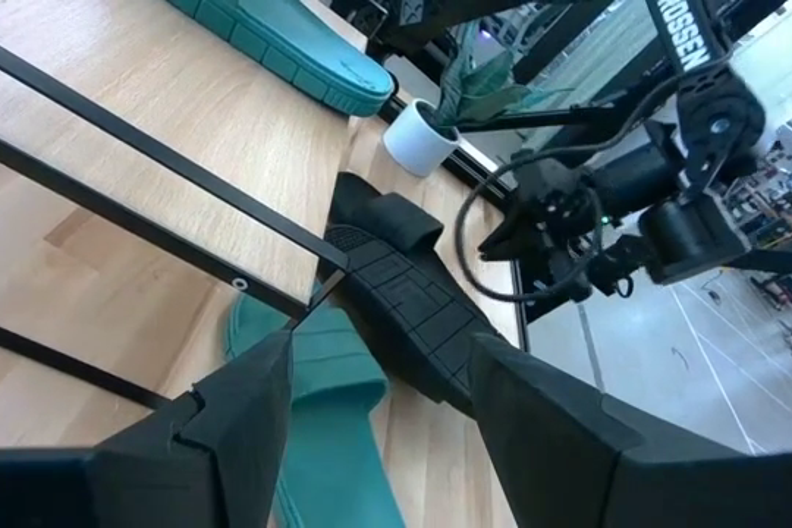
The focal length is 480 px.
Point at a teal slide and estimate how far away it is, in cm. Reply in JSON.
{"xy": [332, 486], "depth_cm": 34.7}
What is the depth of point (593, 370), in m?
2.594
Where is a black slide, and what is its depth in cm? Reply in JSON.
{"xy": [417, 317], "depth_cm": 42.5}
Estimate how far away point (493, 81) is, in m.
0.637
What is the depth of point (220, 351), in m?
0.364
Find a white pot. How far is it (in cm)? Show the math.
Location: (417, 145)
Edge pixels: (398, 119), (442, 162)
Size in the image = √((442 − 398)² + (162 − 119)²) = 62 px
True size ≈ 9.4 cm
Distance = focal length × true size / size in the image = 480 × 9.4 / 62 = 72.8 cm
